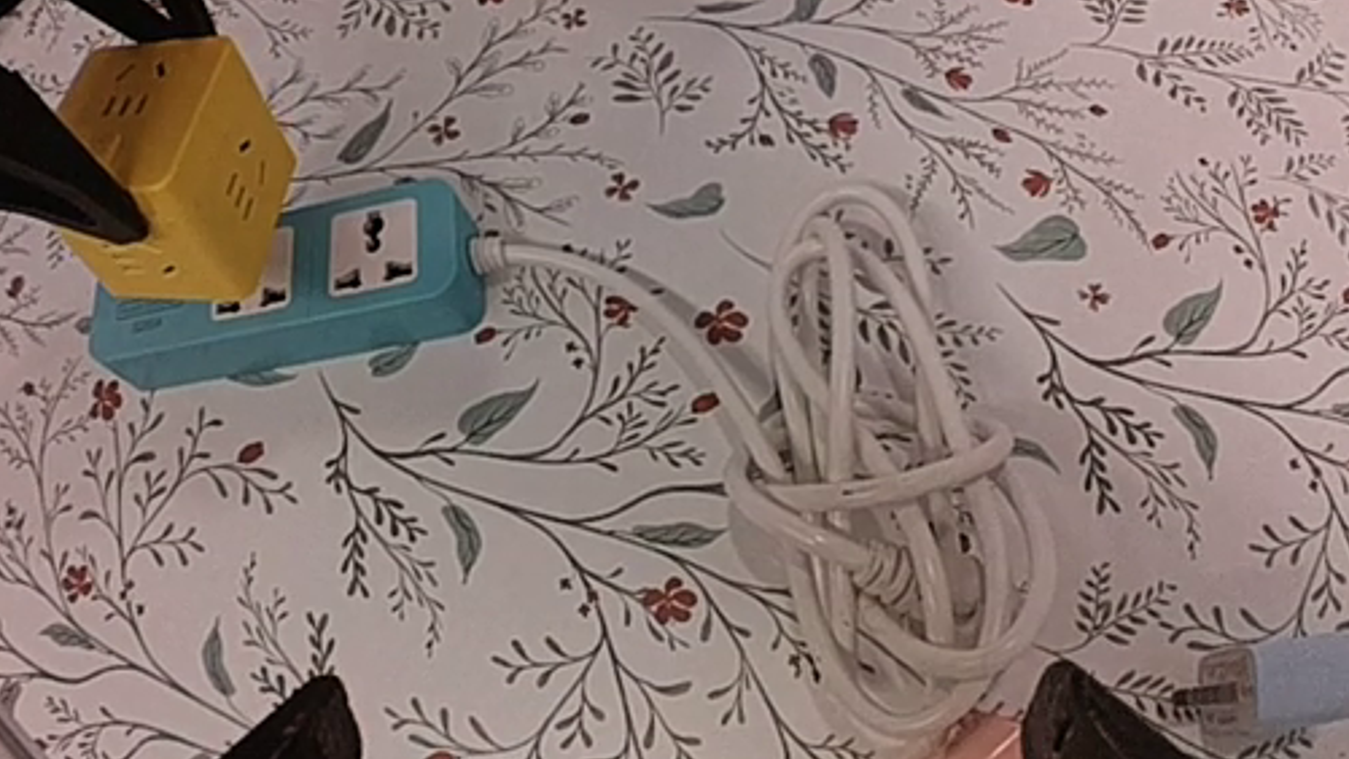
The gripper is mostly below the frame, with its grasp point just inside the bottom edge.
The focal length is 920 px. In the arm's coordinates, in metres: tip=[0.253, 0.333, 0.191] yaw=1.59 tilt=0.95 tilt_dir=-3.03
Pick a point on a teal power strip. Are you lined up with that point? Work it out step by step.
Teal power strip: pixel (367, 273)
Where the gripper would land if lowered vertically: (766, 728)
Offset right in the image ≈ -0.127 m
Offset up in the image ≈ 0.147 m
Image right, in the arm's axes = (cos(yaw), sin(yaw)) = (cos(1.59), sin(1.59)) = (-0.019, 1.000)
Image up, in the arm's axes = (-sin(yaw), cos(yaw)) = (-1.000, -0.019)
Move = offset right * image right + offset up * image up = -0.127 * (-0.019, 1.000) + 0.147 * (-1.000, -0.019) = (-0.145, -0.130) m
Goal = tip + move = (0.253, 0.333) + (-0.145, -0.130) = (0.108, 0.203) m
Distance to move = sqrt((-0.145)^2 + (-0.130)^2) = 0.195 m
Lined up (within 0.02 m)? 0.195 >= 0.02, so no
